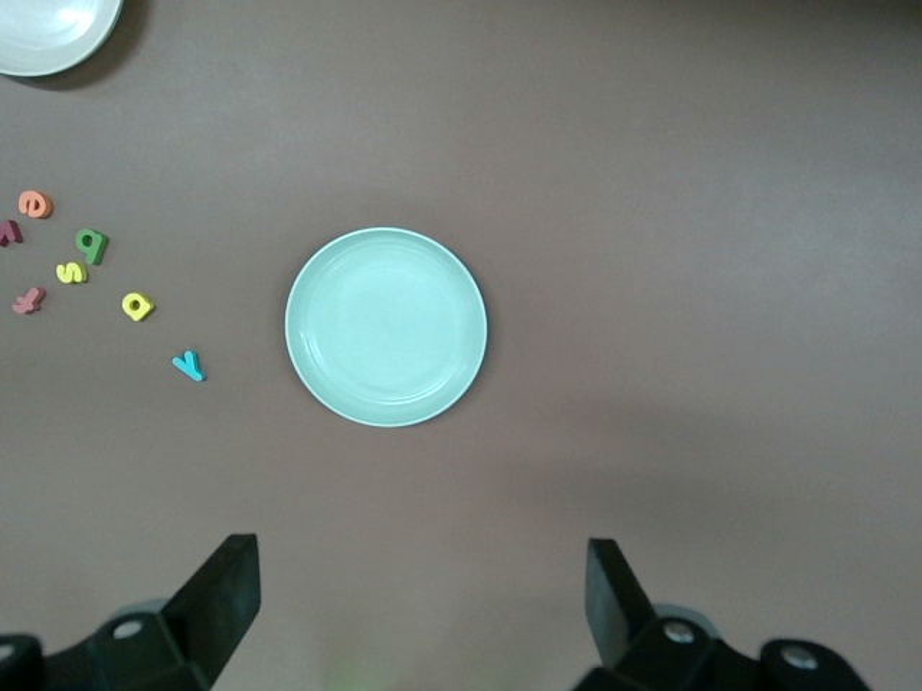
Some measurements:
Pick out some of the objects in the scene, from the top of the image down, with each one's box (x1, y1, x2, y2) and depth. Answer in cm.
- turquoise plate: [285, 227, 487, 428]; 56.9 cm
- yellow letter: [56, 262, 88, 284]; 55.6 cm
- yellow letter: [122, 292, 156, 321]; 57.1 cm

